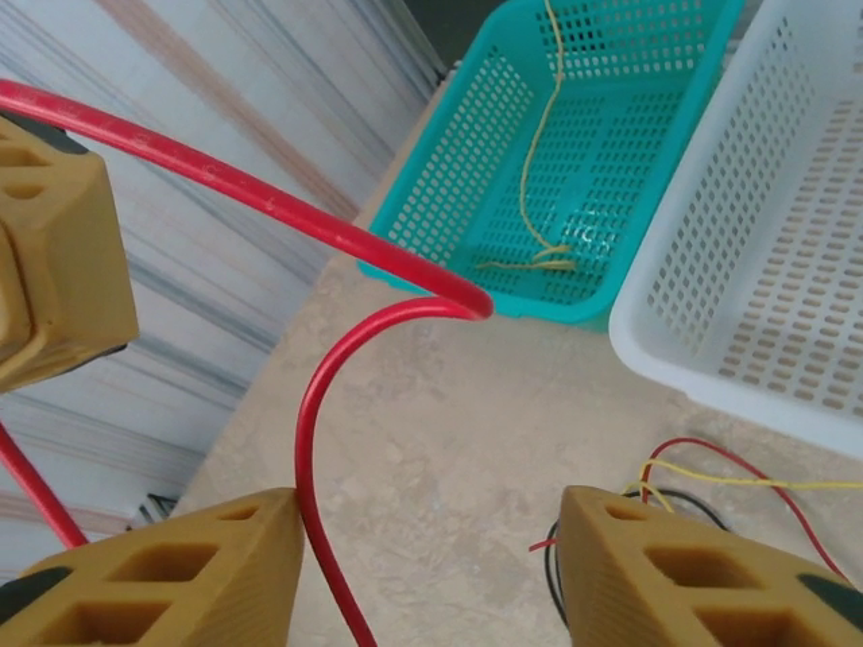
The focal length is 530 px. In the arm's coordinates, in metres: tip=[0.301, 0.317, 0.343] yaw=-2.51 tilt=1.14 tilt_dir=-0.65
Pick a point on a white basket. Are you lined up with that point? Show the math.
White basket: pixel (738, 310)
Going straight down, the gripper lands at: (710, 628)
Error right in the picture ≈ 0.074 m
Error up in the picture ≈ 0.202 m
Picture right, in the arm's axes = (cos(yaw), sin(yaw)) = (cos(-2.51), sin(-2.51)) = (-0.807, -0.590)
Picture up, in the arm's axes = (-sin(yaw), cos(yaw)) = (0.590, -0.807)
Move = error right × picture right + error up × picture up = 0.074 × (-0.807, -0.590) + 0.202 × (0.590, -0.807) = (0.059, -0.207) m
Goal = tip + move = (0.301, 0.317) + (0.059, -0.207) = (0.360, 0.110) m
Distance to move = √(0.059² + (-0.207)²) = 0.215 m
Lined up (within 0.02 m)? 0.215 ≥ 0.02, so no
